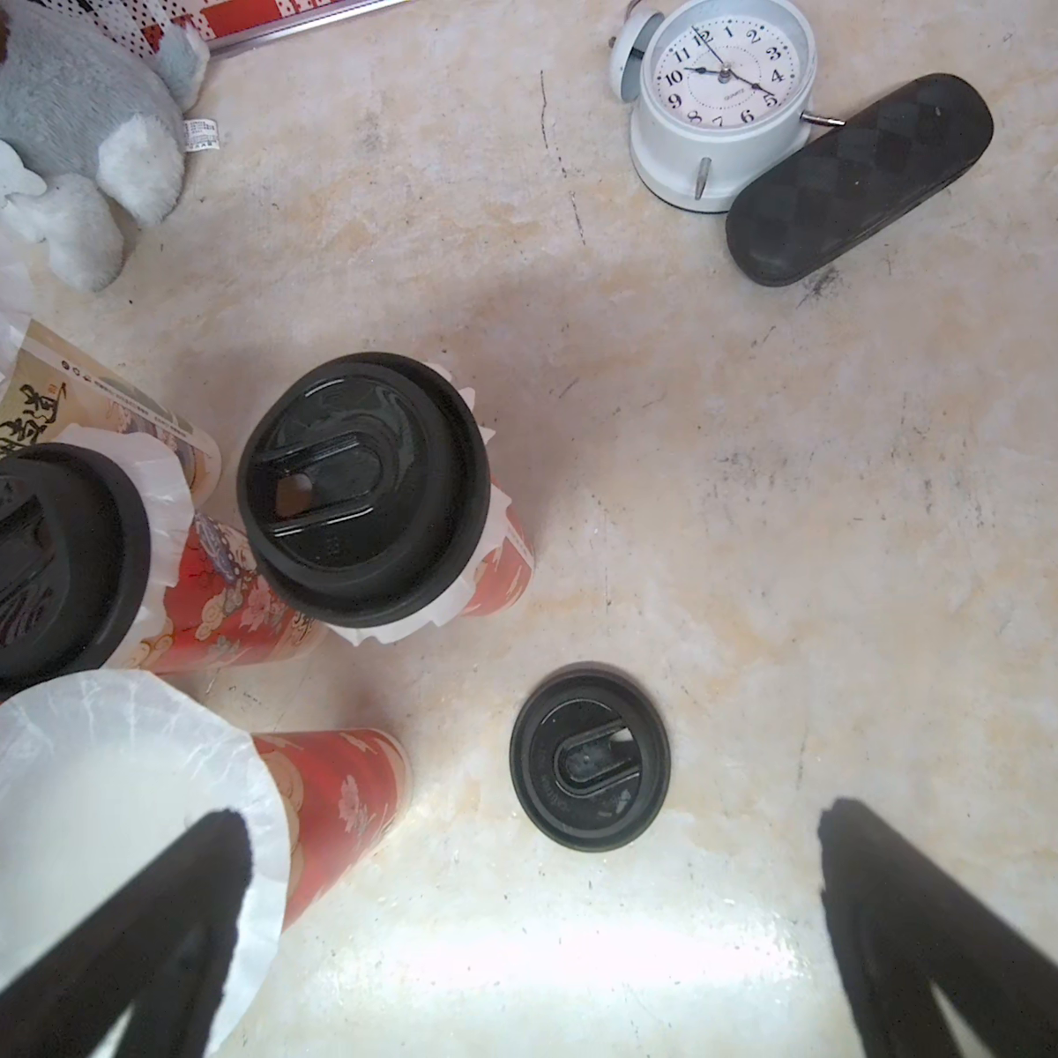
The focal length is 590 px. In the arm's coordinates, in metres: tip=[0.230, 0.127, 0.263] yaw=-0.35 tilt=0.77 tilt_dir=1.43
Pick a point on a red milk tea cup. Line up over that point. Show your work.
Red milk tea cup: pixel (346, 788)
Spot straight below the gripper: (620, 755)
Error right in the picture: about -0.118 m
Error up in the picture: about -0.011 m
Picture right, in the arm's axes = (cos(yaw), sin(yaw)) = (cos(-0.35), sin(-0.35)) = (0.939, -0.343)
Picture up, in the arm's axes = (-sin(yaw), cos(yaw)) = (0.343, 0.939)
Move = error right * picture right + error up * picture up = -0.118 * (0.939, -0.343) + (-0.011) * (0.343, 0.939) = (-0.115, 0.030) m
New position = tip + move = (0.230, 0.127) + (-0.115, 0.030) = (0.115, 0.157) m
Length of the move = sqrt((-0.115)^2 + 0.030^2) = 0.119 m
Lined up before moving (within 0.02 m)? 0.119 >= 0.02, so no
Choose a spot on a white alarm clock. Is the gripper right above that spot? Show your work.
White alarm clock: pixel (720, 82)
Spot straight below the gripper: (620, 755)
Error right in the picture: about 0.078 m
Error up in the picture: about 0.368 m
Picture right, in the arm's axes = (cos(yaw), sin(yaw)) = (cos(-0.35), sin(-0.35)) = (0.939, -0.343)
Picture up, in the arm's axes = (-sin(yaw), cos(yaw)) = (0.343, 0.939)
Move = error right * picture right + error up * picture up = 0.078 * (0.939, -0.343) + 0.368 * (0.343, 0.939) = (0.199, 0.319) m
New position = tip + move = (0.230, 0.127) + (0.199, 0.319) = (0.429, 0.446) m
Length of the move = sqrt(0.199^2 + 0.319^2) = 0.376 m
Lined up (within 0.02 m)? 0.376 >= 0.02, so no
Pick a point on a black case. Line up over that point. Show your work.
Black case: pixel (858, 177)
Spot straight below the gripper: (620, 755)
Error right in the picture: about 0.151 m
Error up in the picture: about 0.303 m
Picture right, in the arm's axes = (cos(yaw), sin(yaw)) = (cos(-0.35), sin(-0.35)) = (0.939, -0.343)
Picture up, in the arm's axes = (-sin(yaw), cos(yaw)) = (0.343, 0.939)
Move = error right * picture right + error up * picture up = 0.151 * (0.939, -0.343) + 0.303 * (0.343, 0.939) = (0.246, 0.233) m
New position = tip + move = (0.230, 0.127) + (0.246, 0.233) = (0.476, 0.360) m
Length of the move = sqrt(0.246^2 + 0.233^2) = 0.339 m
Lined up before moving (within 0.02 m)? 0.339 >= 0.02, so no
